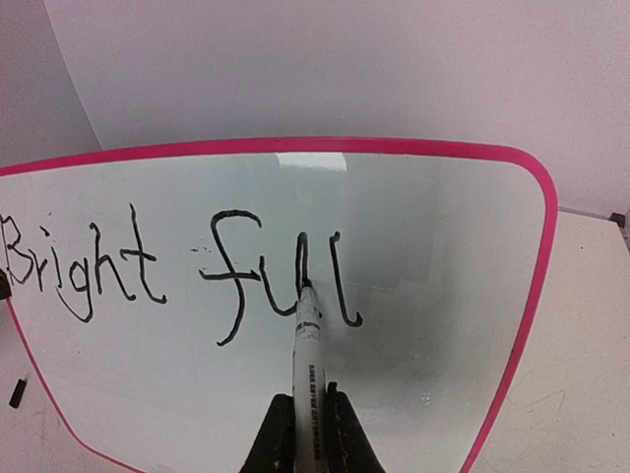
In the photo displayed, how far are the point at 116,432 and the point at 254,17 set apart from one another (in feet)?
1.751

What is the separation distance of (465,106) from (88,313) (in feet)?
1.626

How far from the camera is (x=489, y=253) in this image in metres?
0.119

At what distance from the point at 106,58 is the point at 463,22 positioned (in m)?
0.654

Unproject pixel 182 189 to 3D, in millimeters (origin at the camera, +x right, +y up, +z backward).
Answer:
(-52, 20, -134)

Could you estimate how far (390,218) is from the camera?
123mm

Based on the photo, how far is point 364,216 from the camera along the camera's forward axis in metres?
0.124

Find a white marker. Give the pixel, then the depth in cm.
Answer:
(306, 365), 9.5 cm

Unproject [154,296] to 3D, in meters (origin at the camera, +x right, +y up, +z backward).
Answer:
(-0.077, -0.029, -0.156)

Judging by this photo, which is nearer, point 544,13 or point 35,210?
point 35,210

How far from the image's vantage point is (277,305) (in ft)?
0.473

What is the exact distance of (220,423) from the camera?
181 millimetres

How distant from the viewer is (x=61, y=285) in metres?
0.170

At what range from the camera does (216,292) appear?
0.148 meters

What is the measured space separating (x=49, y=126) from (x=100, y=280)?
0.714m

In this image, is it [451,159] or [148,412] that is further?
[148,412]

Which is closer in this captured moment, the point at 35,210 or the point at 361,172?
the point at 361,172

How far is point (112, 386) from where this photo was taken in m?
0.193
